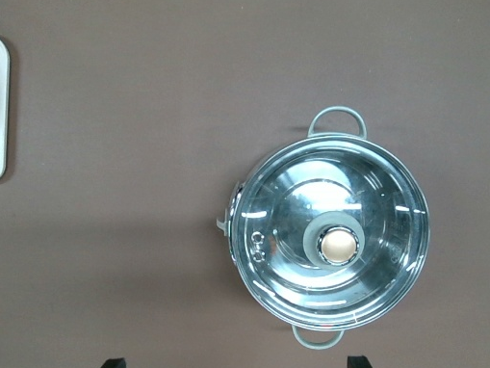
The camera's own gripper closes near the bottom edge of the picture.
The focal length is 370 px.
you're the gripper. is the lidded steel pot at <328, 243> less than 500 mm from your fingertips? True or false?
True.
